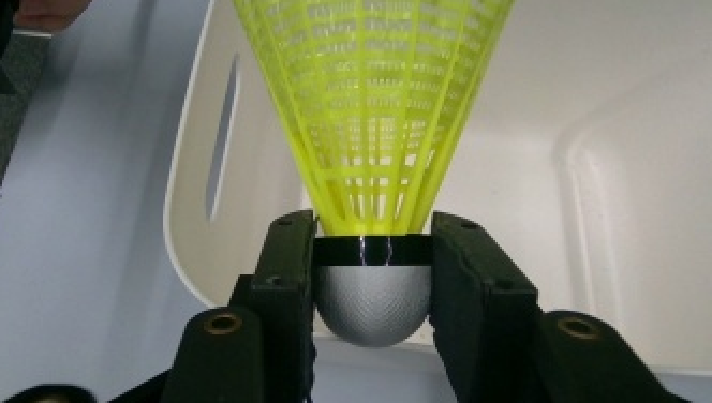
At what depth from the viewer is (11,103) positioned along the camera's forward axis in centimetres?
101.5

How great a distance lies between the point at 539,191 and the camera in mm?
326

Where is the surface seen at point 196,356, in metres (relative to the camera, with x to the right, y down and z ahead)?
(-0.021, 0.021, 0.060)

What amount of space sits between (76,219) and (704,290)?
1.169ft

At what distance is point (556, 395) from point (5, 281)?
310 millimetres

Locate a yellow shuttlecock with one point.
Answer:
(376, 86)

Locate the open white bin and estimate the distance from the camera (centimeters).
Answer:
(623, 224), 30.3 centimeters

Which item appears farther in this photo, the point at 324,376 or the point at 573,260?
the point at 573,260

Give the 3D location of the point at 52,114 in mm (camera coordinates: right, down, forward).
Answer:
(-209, -60, 307)

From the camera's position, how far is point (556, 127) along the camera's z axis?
333 mm

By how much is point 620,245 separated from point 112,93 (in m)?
0.353

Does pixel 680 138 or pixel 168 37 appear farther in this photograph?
pixel 168 37

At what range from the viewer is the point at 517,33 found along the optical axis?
0.271m

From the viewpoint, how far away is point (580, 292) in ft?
0.983

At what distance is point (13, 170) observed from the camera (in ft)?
0.946

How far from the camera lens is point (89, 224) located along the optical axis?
0.282 meters

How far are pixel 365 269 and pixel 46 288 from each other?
0.862 feet

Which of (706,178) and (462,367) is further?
(706,178)

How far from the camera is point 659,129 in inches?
11.31
